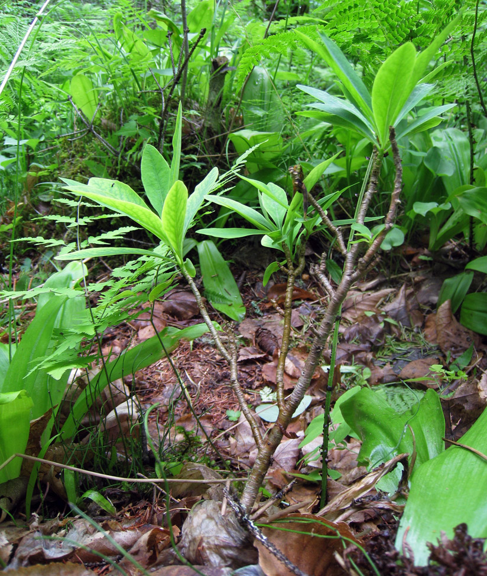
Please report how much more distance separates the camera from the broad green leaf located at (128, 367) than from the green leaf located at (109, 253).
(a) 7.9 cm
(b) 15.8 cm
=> a
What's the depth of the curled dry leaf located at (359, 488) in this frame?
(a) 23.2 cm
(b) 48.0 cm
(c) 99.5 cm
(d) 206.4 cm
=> a
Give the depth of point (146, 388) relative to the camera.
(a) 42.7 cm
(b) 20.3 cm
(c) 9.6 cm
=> a
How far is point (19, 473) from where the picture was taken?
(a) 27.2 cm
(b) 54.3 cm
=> a
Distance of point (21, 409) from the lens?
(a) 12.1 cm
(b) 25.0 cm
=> b
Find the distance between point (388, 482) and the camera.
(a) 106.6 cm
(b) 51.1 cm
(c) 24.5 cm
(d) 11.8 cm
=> c
